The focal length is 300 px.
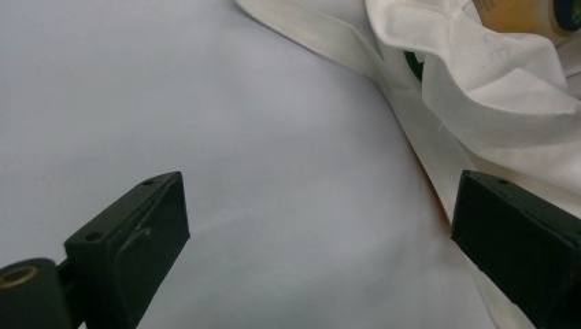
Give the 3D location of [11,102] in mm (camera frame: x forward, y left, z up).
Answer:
(140, 133, 30)

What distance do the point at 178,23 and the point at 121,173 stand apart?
9.6 centimetres

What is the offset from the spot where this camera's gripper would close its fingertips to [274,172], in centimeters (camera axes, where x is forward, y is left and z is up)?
(5.0, 1.8, 0.3)

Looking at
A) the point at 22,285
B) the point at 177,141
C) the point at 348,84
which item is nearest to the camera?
the point at 22,285

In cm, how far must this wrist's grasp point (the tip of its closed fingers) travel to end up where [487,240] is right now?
5.7

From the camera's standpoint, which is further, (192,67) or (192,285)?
(192,67)

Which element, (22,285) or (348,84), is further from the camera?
(348,84)

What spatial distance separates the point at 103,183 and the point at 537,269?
0.16 m

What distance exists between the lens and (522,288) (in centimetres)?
7.5

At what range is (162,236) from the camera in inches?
2.96

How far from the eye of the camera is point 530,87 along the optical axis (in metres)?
0.15

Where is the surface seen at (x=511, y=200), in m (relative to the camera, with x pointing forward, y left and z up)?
(0.079, -0.059, -0.010)

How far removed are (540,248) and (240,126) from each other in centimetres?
13.7

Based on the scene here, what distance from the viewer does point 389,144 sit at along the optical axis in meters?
0.19

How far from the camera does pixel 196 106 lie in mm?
164

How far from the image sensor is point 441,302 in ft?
0.54

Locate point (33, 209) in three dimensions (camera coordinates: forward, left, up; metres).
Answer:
(0.129, 0.113, -0.019)

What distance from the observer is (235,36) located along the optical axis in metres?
0.18

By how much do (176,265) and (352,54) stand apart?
0.531ft

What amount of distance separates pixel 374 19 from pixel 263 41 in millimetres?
72

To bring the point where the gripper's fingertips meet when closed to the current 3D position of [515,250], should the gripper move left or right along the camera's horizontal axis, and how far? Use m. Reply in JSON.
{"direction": "right", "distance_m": 0.048}

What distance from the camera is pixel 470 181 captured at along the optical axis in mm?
92

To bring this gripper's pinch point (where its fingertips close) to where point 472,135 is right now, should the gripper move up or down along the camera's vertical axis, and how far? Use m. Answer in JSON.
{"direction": "up", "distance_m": 0.020}

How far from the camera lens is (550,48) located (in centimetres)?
15.1

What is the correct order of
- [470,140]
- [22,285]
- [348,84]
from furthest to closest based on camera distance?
1. [348,84]
2. [470,140]
3. [22,285]

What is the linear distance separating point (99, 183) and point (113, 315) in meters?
0.10

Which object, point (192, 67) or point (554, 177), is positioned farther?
point (192, 67)
